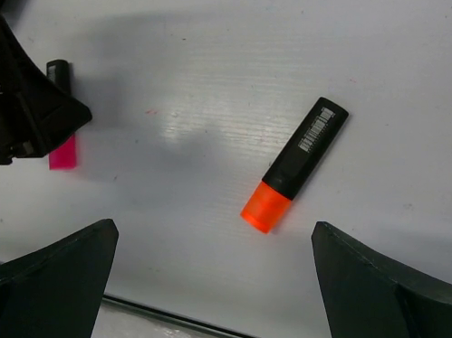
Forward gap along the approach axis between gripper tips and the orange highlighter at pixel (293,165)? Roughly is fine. 9 centimetres
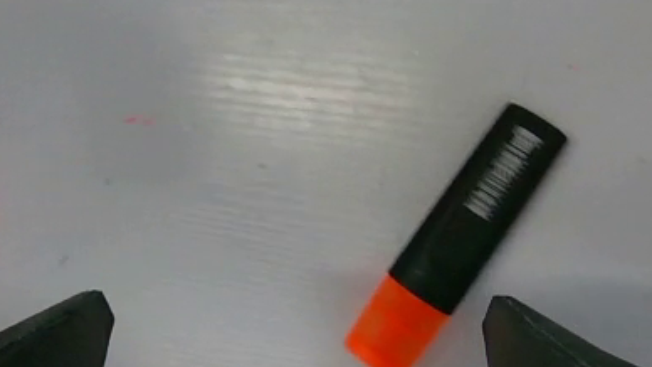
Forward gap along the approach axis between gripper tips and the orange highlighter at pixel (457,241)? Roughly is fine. 6 centimetres
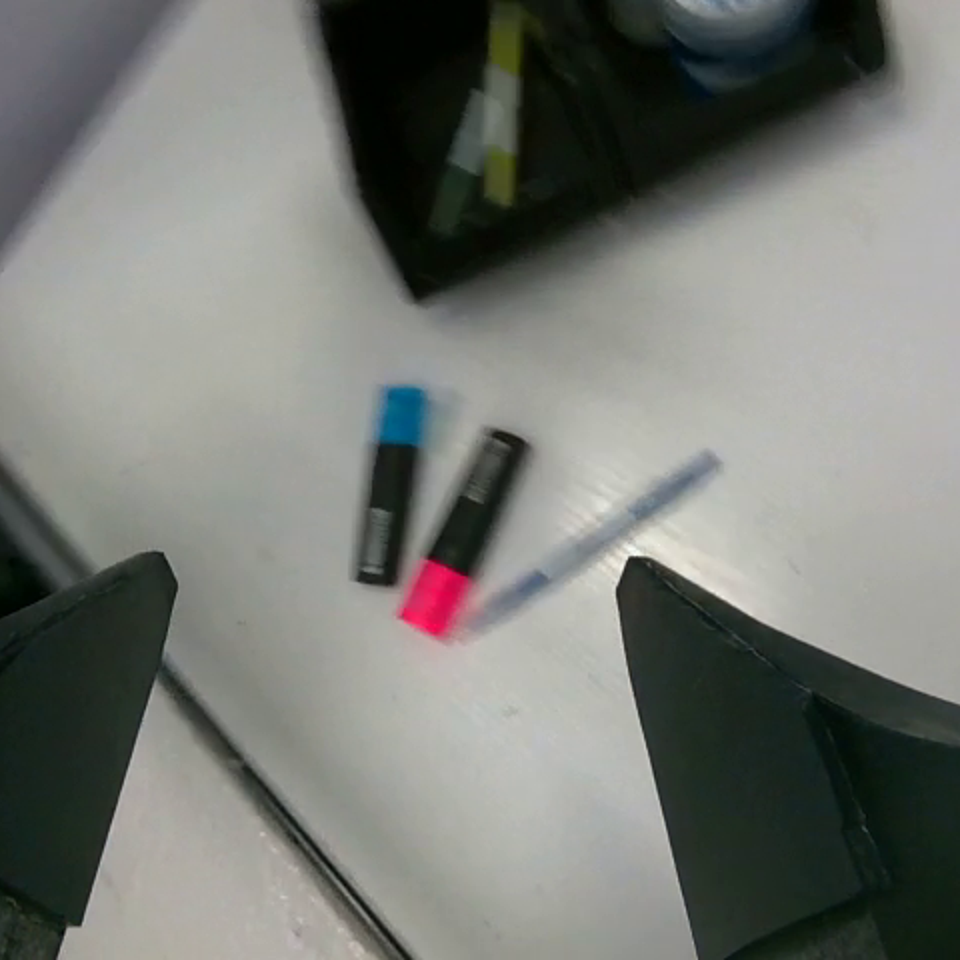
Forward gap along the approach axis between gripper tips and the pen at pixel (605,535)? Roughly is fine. 13 centimetres
